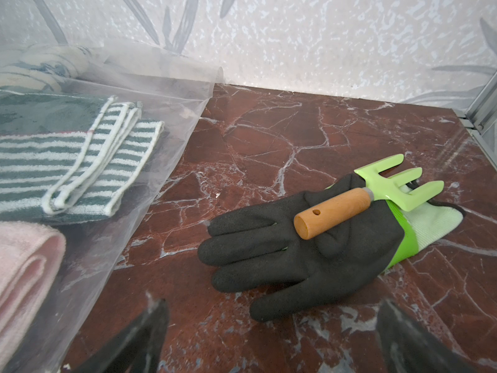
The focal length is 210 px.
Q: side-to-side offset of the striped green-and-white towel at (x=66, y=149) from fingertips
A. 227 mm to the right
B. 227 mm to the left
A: B. 227 mm to the left
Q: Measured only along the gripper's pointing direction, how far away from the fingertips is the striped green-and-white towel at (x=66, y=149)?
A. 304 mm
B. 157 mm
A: B. 157 mm
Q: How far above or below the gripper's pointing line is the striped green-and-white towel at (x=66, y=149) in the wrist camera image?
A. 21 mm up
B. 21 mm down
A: A. 21 mm up
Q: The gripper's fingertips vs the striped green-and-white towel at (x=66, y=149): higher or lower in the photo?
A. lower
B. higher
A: A. lower
